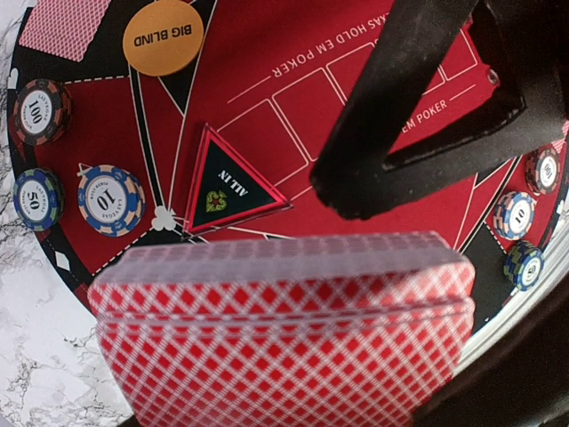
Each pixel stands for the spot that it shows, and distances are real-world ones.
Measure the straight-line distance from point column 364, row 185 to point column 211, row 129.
4.8in
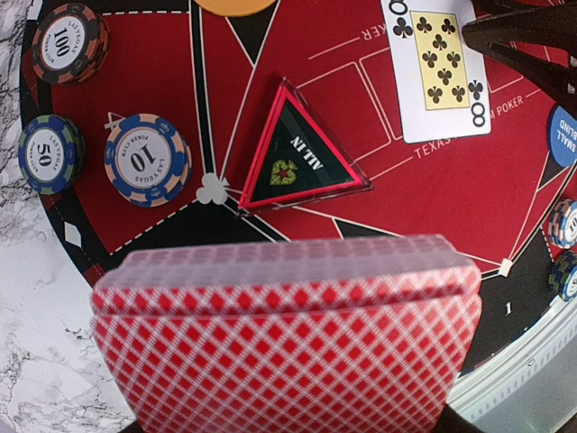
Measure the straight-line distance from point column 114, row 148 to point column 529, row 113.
9.6in
